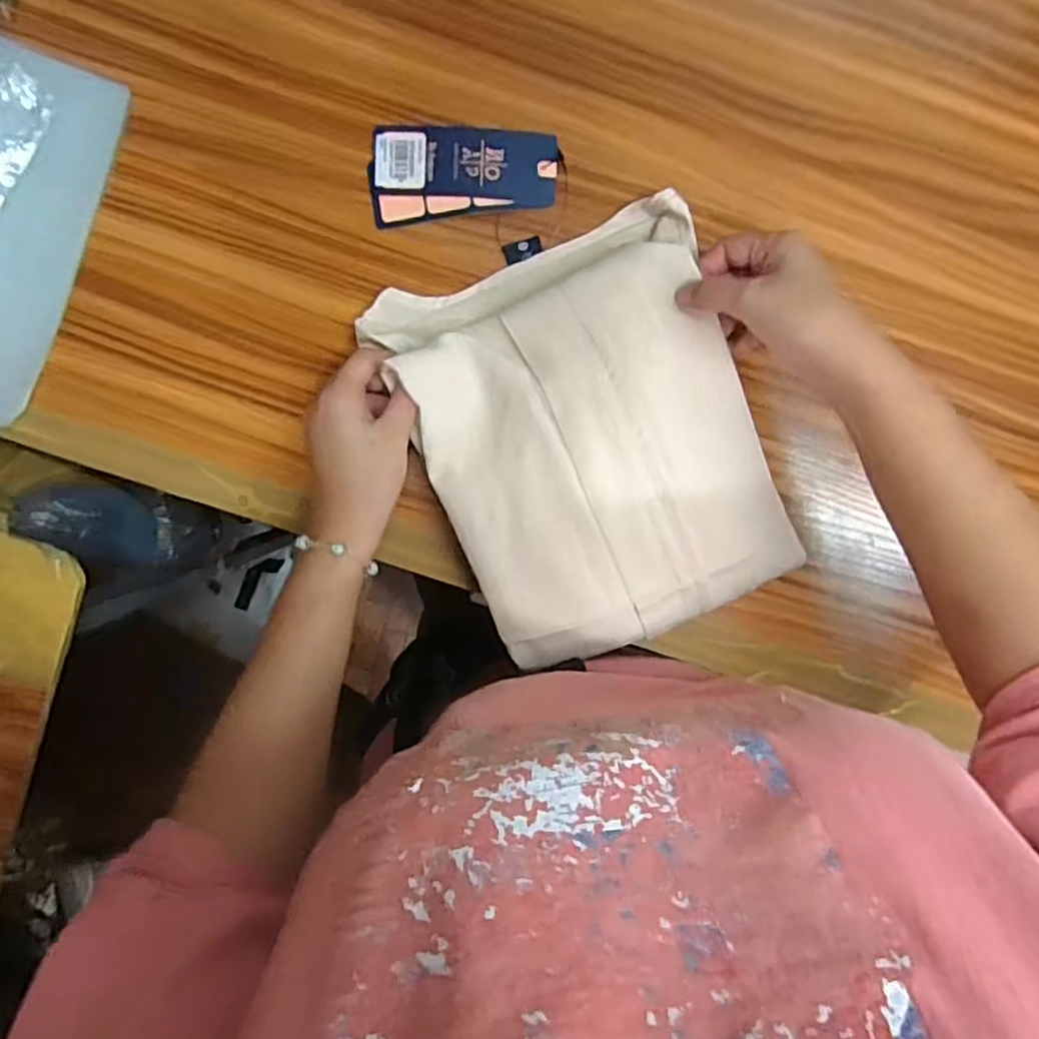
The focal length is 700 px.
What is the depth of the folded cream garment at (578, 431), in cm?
45.0
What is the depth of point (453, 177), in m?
0.453
